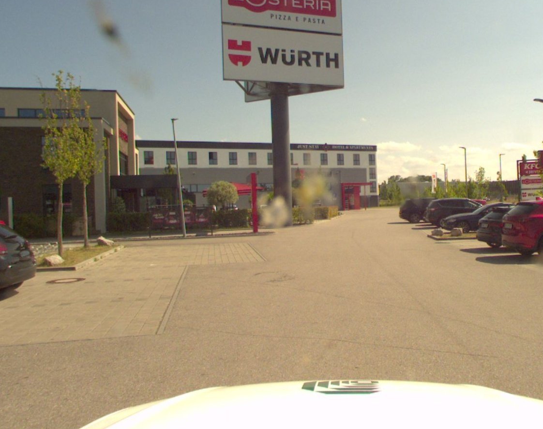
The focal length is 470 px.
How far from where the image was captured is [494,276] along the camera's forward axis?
30.3 feet

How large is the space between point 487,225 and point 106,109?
2752cm

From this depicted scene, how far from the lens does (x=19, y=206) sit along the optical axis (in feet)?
97.8

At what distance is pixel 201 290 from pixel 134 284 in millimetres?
1915

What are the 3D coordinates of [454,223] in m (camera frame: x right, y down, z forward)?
(8.82, 0.44, 21.38)

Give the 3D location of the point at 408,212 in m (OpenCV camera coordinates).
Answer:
(9.86, -0.11, 32.22)

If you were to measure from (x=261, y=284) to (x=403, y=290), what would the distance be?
293 centimetres

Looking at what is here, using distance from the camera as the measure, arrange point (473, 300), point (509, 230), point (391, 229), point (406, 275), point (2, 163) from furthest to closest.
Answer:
point (2, 163)
point (391, 229)
point (509, 230)
point (406, 275)
point (473, 300)

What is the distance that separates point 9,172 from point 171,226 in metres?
9.48

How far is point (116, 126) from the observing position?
111 ft

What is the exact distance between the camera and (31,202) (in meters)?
29.9

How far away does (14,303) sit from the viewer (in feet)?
28.9

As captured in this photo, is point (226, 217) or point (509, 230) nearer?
point (509, 230)

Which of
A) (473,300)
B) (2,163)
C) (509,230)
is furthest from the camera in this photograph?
(2,163)

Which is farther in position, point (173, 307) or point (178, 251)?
point (178, 251)

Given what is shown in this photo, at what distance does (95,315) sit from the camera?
7390 mm

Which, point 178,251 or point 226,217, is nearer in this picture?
point 178,251

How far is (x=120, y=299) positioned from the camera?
29.0 ft

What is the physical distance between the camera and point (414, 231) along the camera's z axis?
78.3 ft

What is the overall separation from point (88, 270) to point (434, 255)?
9600mm

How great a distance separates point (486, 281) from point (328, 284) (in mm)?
3097

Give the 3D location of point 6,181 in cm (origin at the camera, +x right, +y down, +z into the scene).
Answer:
(-1515, -195, 2979)

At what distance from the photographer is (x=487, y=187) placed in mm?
54518
